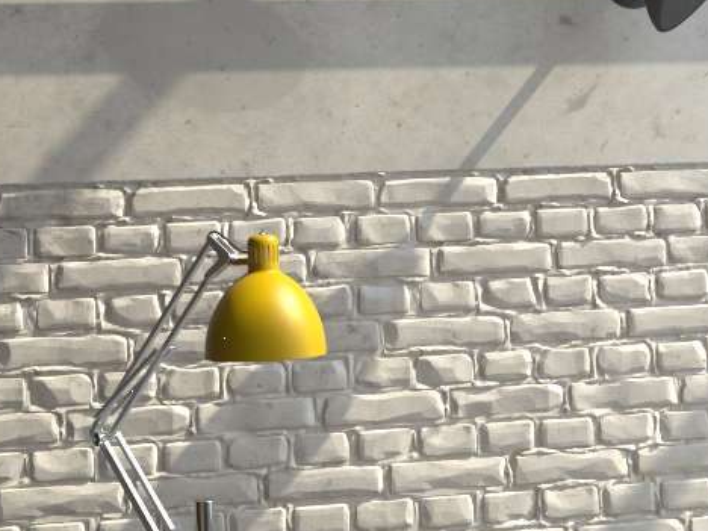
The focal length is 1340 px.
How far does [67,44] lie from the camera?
113 inches

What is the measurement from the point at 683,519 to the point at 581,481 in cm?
25

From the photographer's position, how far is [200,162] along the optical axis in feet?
9.54

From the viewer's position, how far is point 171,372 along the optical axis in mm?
2921

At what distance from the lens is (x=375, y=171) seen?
295 cm

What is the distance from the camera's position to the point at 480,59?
2.97m

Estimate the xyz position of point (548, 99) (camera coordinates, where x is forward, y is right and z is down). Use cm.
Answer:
(299, 44, -37)

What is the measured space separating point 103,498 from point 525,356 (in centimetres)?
95

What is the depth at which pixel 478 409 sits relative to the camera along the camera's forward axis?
299 cm

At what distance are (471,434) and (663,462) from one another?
0.44 metres

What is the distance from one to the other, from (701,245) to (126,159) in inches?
51.2

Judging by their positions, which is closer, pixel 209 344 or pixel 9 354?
pixel 209 344

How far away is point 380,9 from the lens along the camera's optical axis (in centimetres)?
294

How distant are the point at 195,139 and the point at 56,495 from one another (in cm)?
79

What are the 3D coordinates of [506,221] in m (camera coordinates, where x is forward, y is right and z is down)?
(2.98, 0.34, -0.10)

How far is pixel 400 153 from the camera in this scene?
2.95 m

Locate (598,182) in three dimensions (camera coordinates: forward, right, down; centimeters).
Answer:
(301, 55, -19)

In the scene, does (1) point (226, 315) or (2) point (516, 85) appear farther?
(2) point (516, 85)

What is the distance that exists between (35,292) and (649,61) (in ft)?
4.75

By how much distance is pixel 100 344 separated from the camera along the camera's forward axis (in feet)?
9.51
